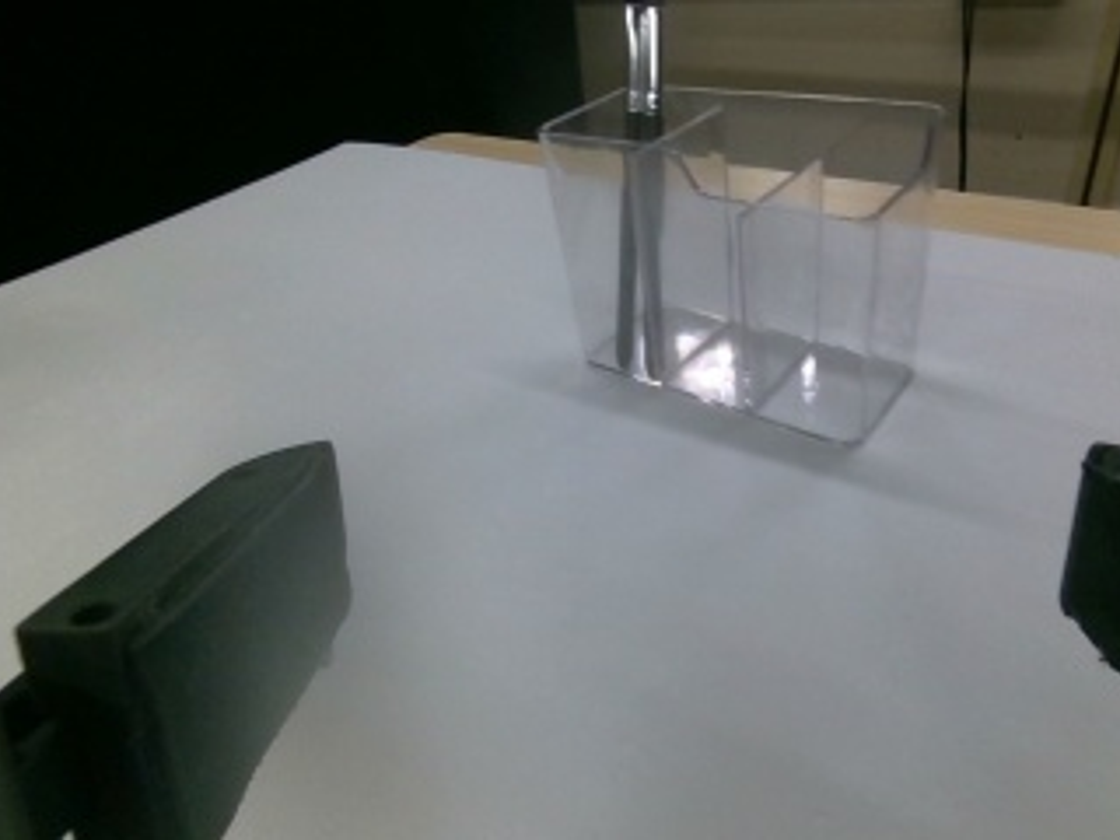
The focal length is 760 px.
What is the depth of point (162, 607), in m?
0.060
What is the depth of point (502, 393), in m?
0.320
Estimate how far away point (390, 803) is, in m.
0.183
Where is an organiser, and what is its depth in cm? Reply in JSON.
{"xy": [747, 236], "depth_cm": 23.9}
